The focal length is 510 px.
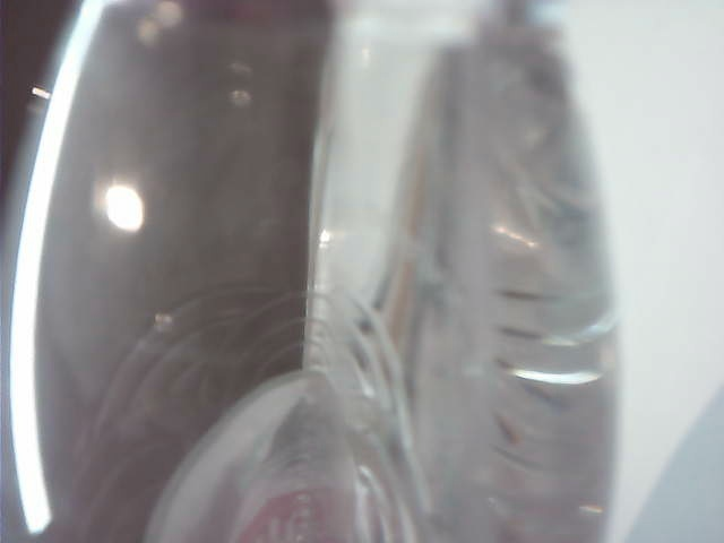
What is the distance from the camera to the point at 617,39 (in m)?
0.20

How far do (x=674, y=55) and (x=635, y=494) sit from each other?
164 millimetres

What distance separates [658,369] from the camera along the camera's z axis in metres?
0.19

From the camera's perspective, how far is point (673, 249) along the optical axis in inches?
6.99

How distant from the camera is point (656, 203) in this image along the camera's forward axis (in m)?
0.18

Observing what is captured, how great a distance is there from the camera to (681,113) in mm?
170

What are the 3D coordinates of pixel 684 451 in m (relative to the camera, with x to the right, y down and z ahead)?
(0.109, 0.062, 0.179)

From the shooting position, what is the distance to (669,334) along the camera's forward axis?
0.18 metres

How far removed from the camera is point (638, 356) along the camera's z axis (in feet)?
0.65

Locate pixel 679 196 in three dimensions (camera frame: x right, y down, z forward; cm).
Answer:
(10.4, -2.6, 17.4)

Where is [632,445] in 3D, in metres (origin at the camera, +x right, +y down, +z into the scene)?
(0.103, 0.068, 0.204)

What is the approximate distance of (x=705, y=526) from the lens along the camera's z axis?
172 mm

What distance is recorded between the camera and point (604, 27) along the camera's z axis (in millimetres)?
202
